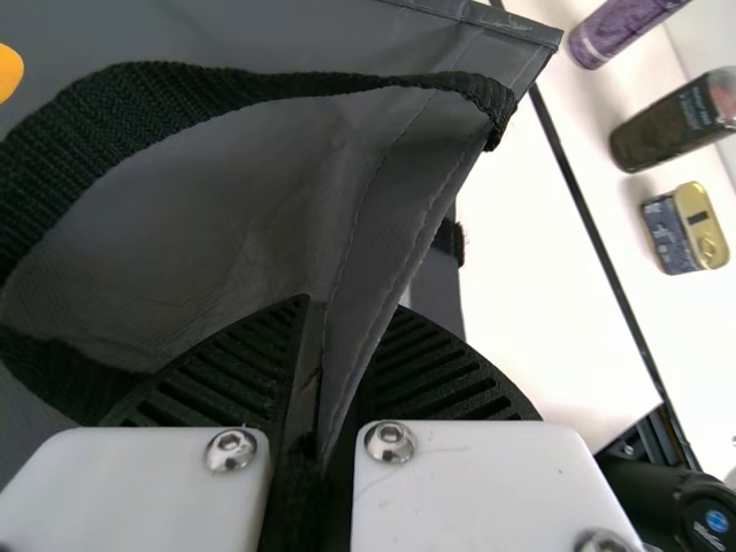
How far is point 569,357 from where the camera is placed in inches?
17.15

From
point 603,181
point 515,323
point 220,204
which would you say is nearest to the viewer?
point 220,204

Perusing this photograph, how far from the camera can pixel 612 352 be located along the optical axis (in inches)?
18.09

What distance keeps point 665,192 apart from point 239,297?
563mm

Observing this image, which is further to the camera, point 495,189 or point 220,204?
point 495,189

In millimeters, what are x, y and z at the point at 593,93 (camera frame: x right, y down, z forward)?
(272, -211, 536)

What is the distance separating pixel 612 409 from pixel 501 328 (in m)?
0.152

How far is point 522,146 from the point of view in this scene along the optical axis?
18.54 inches

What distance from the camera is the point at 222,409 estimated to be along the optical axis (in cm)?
8.3

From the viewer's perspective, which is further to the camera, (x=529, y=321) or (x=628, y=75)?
(x=628, y=75)

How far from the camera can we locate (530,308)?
0.429m

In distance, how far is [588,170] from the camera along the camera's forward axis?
50.3 cm

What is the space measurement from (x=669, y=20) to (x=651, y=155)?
0.281m

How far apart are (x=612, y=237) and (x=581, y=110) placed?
153mm

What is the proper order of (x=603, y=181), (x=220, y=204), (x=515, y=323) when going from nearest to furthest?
(x=220, y=204) → (x=515, y=323) → (x=603, y=181)

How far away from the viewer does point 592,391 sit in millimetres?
438

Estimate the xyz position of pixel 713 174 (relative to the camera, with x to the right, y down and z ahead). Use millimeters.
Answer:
(467, -128, 600)

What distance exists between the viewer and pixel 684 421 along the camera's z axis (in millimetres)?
482

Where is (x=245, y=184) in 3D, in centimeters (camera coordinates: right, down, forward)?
(-5.6, -3.9, 20.6)

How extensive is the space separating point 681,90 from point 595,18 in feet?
0.425

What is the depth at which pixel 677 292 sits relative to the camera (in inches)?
20.50

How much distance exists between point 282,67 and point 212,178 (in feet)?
0.250

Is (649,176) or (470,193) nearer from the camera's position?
(470,193)
